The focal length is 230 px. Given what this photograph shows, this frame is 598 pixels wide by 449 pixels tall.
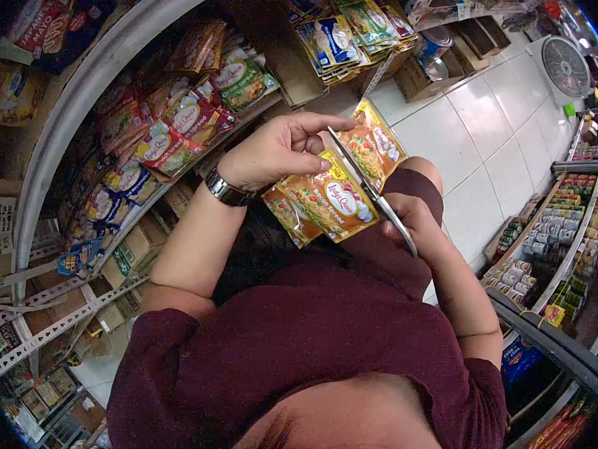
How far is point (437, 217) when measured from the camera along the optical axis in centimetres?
41.4

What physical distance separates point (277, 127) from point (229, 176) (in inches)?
2.74

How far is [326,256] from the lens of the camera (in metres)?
0.37

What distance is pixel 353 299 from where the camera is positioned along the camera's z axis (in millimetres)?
365

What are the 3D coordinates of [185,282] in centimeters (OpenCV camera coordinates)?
(-13.9, 7.2, 25.1)

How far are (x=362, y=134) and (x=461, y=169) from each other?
37.46 inches

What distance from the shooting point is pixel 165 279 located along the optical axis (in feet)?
0.86

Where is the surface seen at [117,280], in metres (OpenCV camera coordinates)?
(-0.573, 0.180, 0.541)

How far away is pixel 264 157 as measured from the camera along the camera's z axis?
0.688 ft

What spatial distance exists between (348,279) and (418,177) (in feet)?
0.84

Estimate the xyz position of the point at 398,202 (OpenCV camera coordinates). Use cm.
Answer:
(12.3, -2.7, 26.3)

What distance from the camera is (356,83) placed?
2.696 feet

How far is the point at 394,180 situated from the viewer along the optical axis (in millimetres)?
436

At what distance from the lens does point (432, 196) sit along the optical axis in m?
0.41

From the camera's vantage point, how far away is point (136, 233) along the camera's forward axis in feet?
1.79
